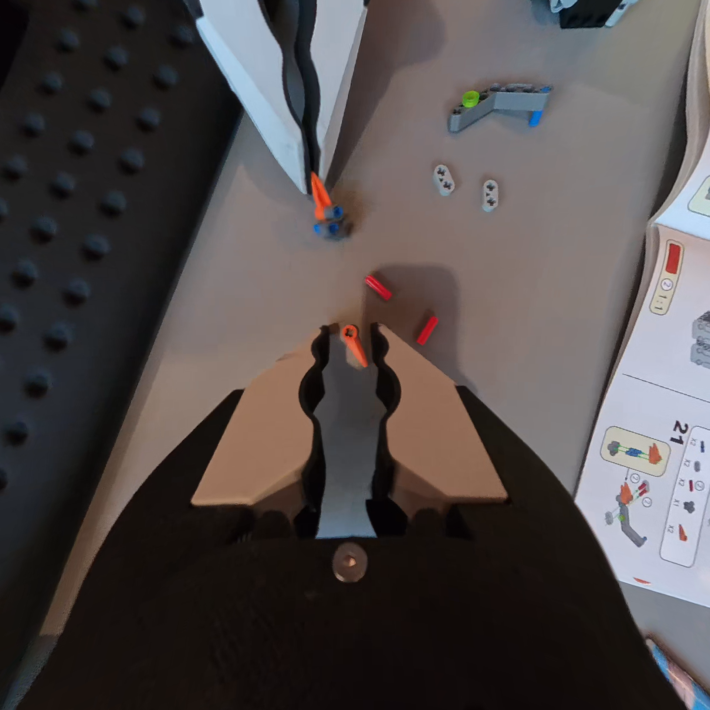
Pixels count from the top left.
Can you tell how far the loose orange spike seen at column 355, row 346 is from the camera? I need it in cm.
I'd estimate 15.1 centimeters.
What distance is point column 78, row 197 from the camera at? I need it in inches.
Approximately 5.3 inches.
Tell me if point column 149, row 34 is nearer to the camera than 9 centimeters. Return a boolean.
False
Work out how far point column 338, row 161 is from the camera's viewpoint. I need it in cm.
Point column 338, row 161 sits about 16.0 centimeters away.
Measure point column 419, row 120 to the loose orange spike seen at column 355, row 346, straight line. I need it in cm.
~12.9 centimeters
